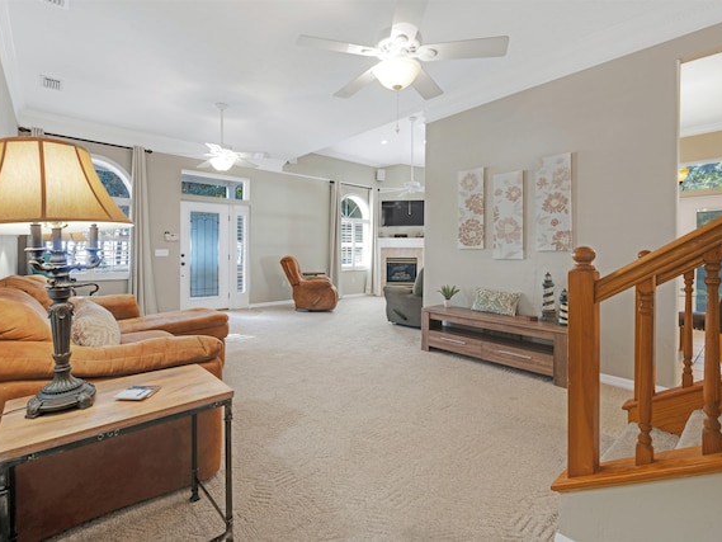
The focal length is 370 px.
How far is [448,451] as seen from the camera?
2.17 metres

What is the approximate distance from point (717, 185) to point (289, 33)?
20.8 ft

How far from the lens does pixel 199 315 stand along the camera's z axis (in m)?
3.69

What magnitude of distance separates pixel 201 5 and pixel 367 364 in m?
3.44

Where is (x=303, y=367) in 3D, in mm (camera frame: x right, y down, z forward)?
(-576, 963, 3703)

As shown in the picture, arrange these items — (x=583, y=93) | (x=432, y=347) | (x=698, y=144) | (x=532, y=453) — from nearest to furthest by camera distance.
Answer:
(x=532, y=453) < (x=583, y=93) < (x=432, y=347) < (x=698, y=144)

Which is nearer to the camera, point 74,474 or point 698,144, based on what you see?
point 74,474

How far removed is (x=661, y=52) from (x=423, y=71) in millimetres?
1955

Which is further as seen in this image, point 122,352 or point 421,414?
point 421,414

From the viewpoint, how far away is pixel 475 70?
391 cm

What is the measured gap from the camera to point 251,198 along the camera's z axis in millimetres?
7414

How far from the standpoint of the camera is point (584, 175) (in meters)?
3.51

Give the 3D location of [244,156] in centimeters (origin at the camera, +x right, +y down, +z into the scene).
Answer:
(-164, -160, 515)

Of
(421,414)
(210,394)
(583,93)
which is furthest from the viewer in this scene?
(583,93)

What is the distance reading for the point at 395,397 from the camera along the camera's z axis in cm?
295

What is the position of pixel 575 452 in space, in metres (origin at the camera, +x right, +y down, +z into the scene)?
(0.78, 0.66, 1.38)

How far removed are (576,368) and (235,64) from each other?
4.02 m

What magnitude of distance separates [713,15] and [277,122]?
466 centimetres

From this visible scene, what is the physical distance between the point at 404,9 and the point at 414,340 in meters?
3.59

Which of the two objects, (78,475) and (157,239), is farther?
(157,239)

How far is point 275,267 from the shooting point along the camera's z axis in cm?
790

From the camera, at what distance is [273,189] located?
25.5ft

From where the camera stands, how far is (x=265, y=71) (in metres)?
3.94
